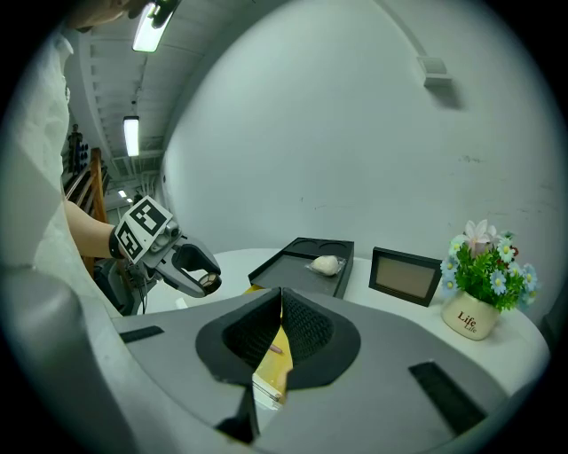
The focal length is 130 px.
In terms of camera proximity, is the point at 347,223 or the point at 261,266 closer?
the point at 261,266

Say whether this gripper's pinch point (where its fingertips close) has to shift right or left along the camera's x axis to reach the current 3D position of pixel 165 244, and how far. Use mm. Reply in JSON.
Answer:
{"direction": "left", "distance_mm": 198}

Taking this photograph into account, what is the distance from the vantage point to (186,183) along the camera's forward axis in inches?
50.89

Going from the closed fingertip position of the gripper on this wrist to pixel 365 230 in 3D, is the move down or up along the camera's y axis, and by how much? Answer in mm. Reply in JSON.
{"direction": "up", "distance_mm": 35}

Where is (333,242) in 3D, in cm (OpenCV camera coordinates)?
(15.8, 5.6, 41.3)

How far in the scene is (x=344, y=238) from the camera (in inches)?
18.30

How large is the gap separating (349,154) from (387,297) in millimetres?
418

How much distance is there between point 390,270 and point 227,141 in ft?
3.123

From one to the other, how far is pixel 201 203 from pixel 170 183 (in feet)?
4.861

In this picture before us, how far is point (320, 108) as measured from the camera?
1.220ft

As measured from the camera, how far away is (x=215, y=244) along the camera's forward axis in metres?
1.179

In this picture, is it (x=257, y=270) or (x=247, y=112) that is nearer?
(x=257, y=270)

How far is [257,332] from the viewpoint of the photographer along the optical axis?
0.069 meters

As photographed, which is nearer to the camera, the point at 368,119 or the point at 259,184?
the point at 368,119

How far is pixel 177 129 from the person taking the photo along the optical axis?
1.226 meters

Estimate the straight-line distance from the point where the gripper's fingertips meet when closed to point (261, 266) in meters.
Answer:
0.249

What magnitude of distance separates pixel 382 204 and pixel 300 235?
339 mm

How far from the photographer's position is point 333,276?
277 mm

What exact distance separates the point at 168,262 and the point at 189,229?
185.7 centimetres

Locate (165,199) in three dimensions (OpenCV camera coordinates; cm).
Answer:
(-276.8, -60.6, 250.4)

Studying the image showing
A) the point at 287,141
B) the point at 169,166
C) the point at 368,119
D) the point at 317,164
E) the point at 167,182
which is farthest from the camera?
the point at 167,182

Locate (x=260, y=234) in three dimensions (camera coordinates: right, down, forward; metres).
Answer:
(-0.131, 0.054, 0.738)

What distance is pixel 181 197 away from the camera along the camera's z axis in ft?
5.087

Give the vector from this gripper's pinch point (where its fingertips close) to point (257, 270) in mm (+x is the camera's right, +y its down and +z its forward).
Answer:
(-61, 66, 225)

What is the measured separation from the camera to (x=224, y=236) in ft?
3.301

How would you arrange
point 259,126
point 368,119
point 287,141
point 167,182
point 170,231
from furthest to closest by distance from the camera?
point 167,182 > point 259,126 > point 287,141 > point 368,119 > point 170,231

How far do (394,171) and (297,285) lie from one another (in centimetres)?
41.3
